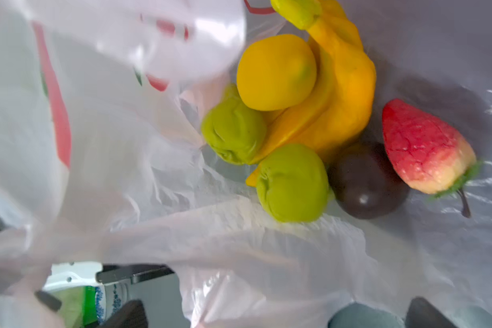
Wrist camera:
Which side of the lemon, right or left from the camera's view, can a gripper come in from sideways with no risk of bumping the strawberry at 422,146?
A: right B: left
B

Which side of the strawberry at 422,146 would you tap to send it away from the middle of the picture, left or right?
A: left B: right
A

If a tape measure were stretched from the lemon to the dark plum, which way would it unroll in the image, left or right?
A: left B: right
B

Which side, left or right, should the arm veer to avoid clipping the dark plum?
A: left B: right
A

